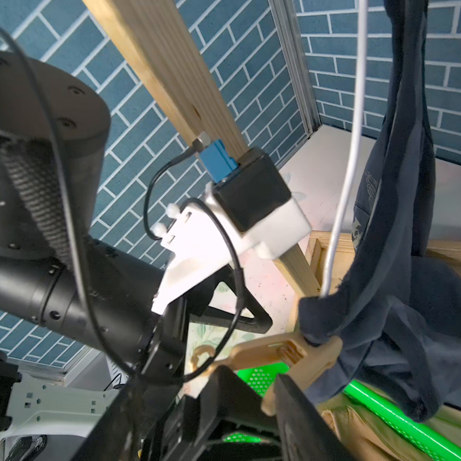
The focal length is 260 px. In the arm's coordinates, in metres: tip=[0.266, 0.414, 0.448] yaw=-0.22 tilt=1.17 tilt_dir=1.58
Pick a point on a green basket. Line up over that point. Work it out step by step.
Green basket: pixel (417, 433)
Spot straight below the gripper: (337, 435)
Offset right in the picture ≈ 0.093 m
Offset up in the picture ≈ -0.001 m
Picture right, in the arm's axes = (cos(yaw), sin(yaw)) = (cos(-0.22), sin(-0.22)) = (0.976, -0.218)
Picture up, in the arm's axes = (-sin(yaw), cos(yaw)) = (0.218, 0.976)
Move = offset right * picture right + offset up * picture up = 0.093 * (0.976, -0.218) + (-0.001) * (0.218, 0.976) = (0.091, -0.021) m
Target = tip + move = (0.266, 0.414) + (0.091, -0.021) = (0.357, 0.393) m
Length of the move = sqrt(0.091^2 + (-0.021)^2) = 0.093 m
Lined up before moving (within 0.02 m)? 0.093 >= 0.02, so no
